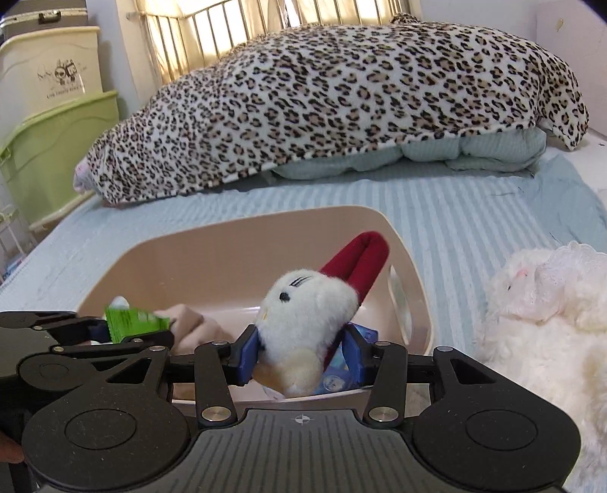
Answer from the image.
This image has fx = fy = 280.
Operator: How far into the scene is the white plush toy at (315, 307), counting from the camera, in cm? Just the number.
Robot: 12.0
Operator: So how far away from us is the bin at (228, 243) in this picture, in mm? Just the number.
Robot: 301
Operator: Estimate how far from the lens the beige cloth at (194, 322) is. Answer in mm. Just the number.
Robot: 259
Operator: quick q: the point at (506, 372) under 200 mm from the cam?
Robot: Yes.
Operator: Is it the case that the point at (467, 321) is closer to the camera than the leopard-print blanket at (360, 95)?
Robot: Yes.
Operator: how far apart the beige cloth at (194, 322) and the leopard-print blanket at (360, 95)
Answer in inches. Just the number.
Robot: 19.2
